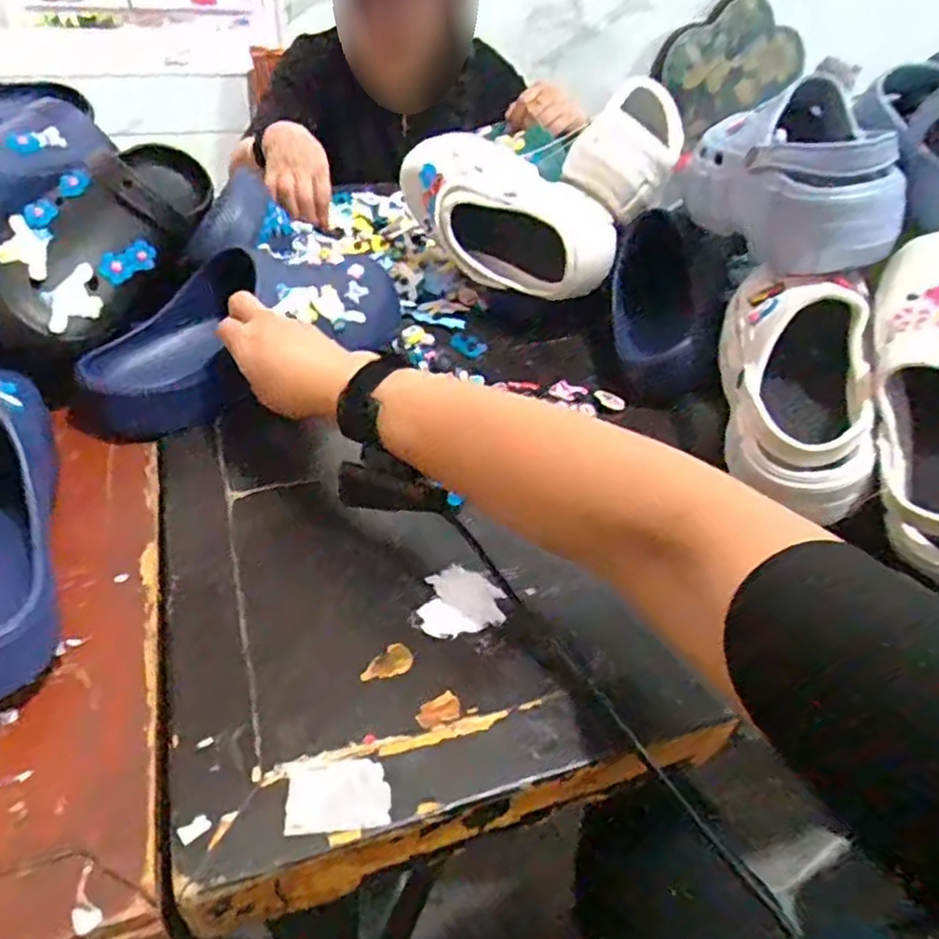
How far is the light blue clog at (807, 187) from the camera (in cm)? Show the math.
Opposite edges: (680, 177), (905, 177)
Actual size: about 18.6 cm
Apparent size = 905 - 680 = 225 px
Focal length: about 680 px
Depth = focal length * actual size / apparent size = 680 * 18.6 / 225 = 56.2 cm
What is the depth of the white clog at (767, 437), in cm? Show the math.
Opposite edges: (803, 278), (815, 523)
Actual size: about 18.1 cm
Apparent size = sqrt((815 - 803)^2 + (523 - 278)^2) = 245 px
Depth = focal length * actual size / apparent size = 680 * 18.1 / 245 = 50.2 cm
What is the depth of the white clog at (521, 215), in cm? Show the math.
Opposite edges: (403, 161), (606, 279)
Actual size: about 23.8 cm
Apparent size = sqrt((606 - 403)^2 + (279 - 161)^2) = 235 px
Depth = focal length * actual size / apparent size = 680 * 23.8 / 235 = 68.9 cm
